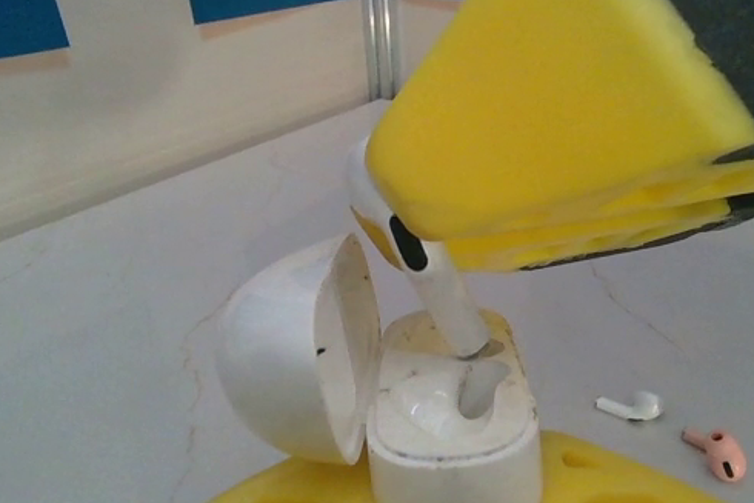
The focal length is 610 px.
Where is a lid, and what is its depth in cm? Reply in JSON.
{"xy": [297, 356], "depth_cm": 6.3}
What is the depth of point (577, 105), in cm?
6.1
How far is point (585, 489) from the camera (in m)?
0.07
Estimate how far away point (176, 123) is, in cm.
61.2
